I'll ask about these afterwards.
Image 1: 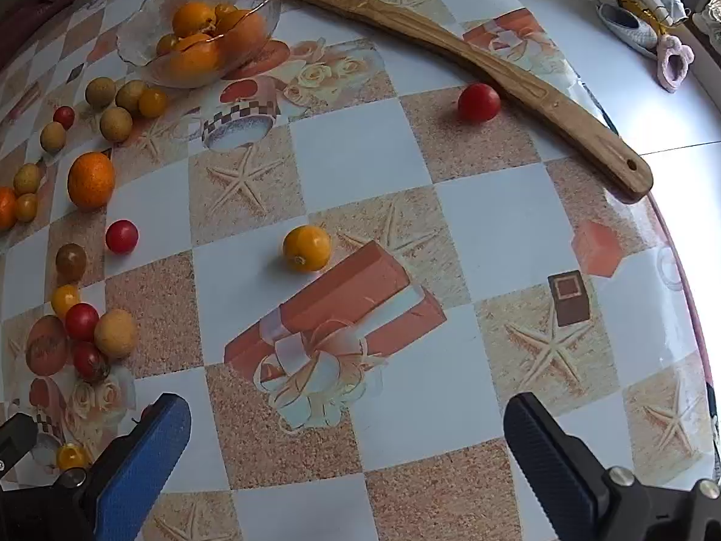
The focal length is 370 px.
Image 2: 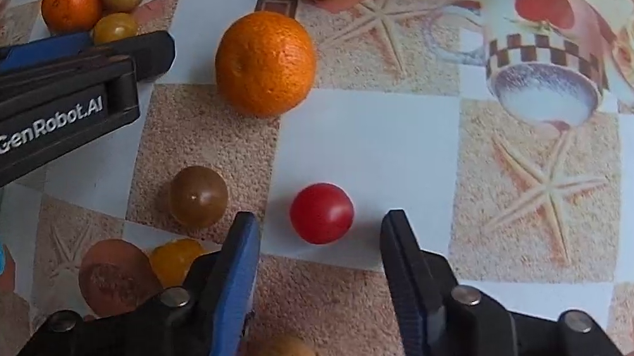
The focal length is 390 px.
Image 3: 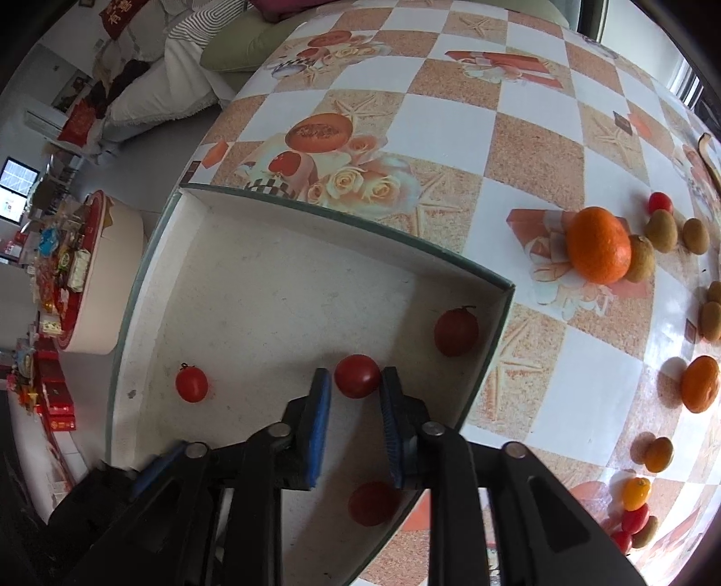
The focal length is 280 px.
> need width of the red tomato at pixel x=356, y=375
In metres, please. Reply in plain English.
It measures about 0.020 metres.
